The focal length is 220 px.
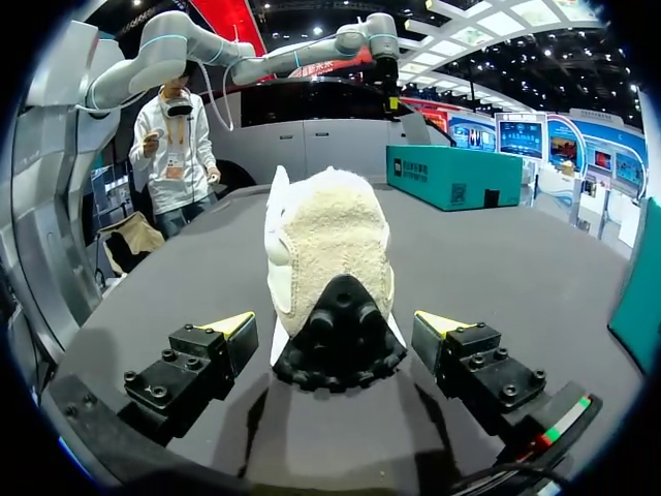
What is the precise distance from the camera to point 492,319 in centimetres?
14.6

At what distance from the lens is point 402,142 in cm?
251.1

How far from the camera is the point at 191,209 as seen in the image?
1019 mm

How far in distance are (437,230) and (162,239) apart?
1910 millimetres

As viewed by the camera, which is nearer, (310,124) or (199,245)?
(199,245)

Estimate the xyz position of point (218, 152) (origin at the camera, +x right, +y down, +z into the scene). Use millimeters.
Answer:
(-1412, -1033, 2246)

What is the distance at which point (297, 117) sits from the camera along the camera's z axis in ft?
7.575

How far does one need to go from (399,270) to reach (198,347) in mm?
218

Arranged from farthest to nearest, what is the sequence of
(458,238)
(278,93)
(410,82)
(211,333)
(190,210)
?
(410,82) > (278,93) > (190,210) > (458,238) > (211,333)

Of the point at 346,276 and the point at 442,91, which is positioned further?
the point at 442,91

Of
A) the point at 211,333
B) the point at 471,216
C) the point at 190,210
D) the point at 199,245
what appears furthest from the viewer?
the point at 190,210

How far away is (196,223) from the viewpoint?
48.1 cm

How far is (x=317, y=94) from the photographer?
224.0 centimetres

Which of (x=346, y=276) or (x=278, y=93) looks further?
(x=278, y=93)

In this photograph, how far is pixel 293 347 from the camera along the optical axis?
11.5 centimetres

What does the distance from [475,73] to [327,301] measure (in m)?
7.441

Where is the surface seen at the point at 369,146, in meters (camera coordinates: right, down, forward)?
(0.414, -1.108, 2.477)

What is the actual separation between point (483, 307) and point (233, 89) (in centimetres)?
303.0

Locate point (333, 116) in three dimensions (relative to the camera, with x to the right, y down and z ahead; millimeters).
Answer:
(-24, -1458, 2352)

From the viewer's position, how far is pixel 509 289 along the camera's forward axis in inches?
6.91

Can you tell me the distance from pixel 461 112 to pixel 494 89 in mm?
2088

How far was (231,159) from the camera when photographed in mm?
2307

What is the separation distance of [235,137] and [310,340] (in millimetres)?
2718
